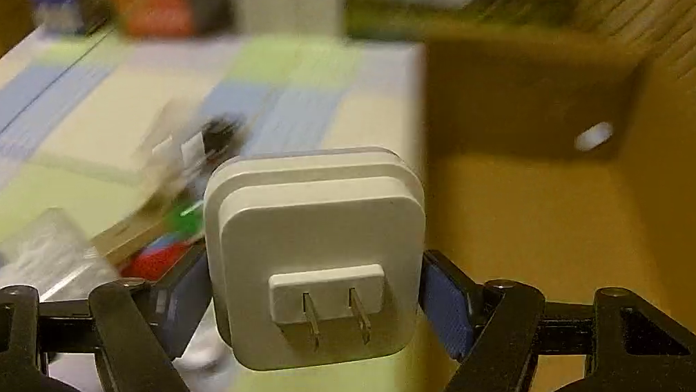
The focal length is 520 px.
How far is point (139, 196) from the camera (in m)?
0.446
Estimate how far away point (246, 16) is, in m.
0.648
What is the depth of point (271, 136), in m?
0.507
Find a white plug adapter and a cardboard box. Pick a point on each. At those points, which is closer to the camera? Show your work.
White plug adapter: pixel (315, 242), depth ≈ 11.6 cm
Cardboard box: pixel (652, 213), depth ≈ 35.8 cm
Depths: 11.6 < 35.8
Answer: white plug adapter
